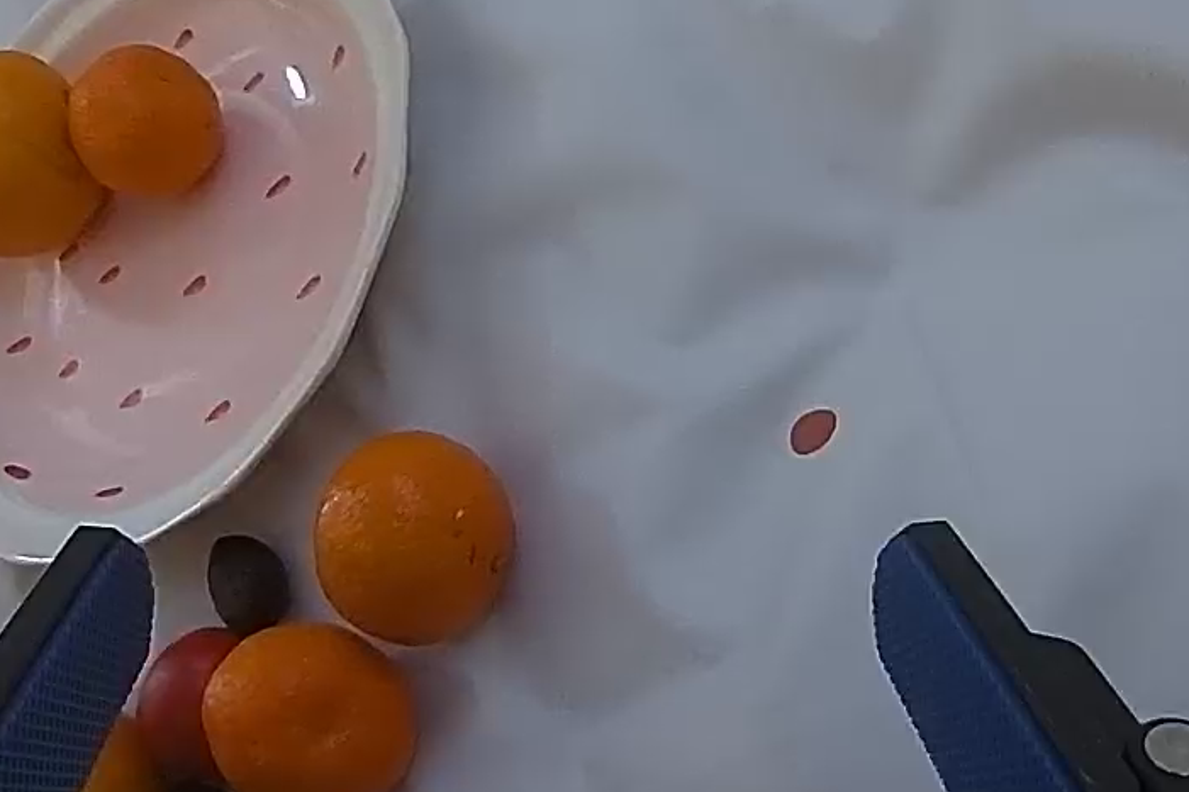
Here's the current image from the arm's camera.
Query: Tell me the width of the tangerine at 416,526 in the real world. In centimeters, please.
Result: About 3.9 centimeters.
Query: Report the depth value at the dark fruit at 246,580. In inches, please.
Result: Around 9.0 inches.
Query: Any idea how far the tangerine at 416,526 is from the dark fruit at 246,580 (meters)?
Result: 0.062 meters
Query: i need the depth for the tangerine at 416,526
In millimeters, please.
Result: About 192 millimeters.
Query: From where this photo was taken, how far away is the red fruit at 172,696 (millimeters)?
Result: About 214 millimeters from the camera.
